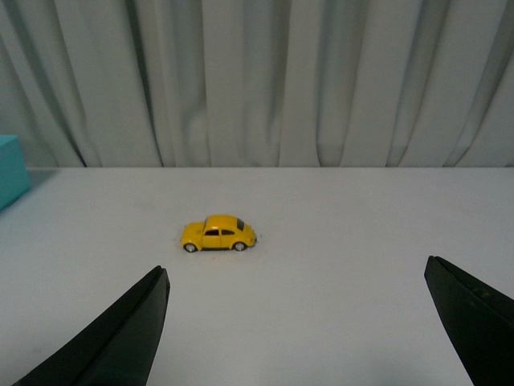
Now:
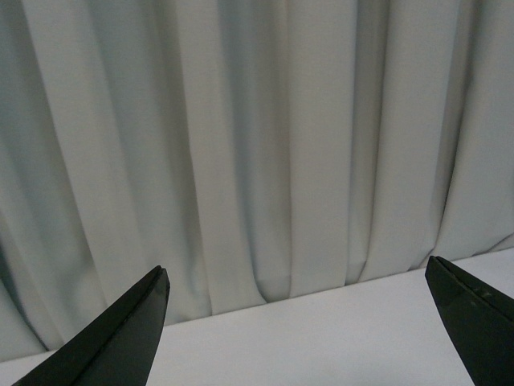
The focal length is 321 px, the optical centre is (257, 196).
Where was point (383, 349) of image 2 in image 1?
hidden
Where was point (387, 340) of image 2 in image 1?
hidden
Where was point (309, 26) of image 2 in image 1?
out of view
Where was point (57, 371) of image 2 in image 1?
on the gripper
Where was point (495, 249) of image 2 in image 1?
out of view
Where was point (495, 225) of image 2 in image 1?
out of view
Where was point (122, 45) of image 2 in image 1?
out of view
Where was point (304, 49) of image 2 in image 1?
out of view
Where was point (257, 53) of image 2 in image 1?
out of view
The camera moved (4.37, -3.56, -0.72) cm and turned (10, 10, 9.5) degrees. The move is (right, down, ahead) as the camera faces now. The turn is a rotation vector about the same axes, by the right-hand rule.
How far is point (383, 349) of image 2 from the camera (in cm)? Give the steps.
Match in image 1: hidden, so can't triangulate
Depth by eye ≈ 43.4 cm
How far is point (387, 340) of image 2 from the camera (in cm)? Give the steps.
Match in image 1: hidden, so can't triangulate
Depth by eye ≈ 44.6 cm
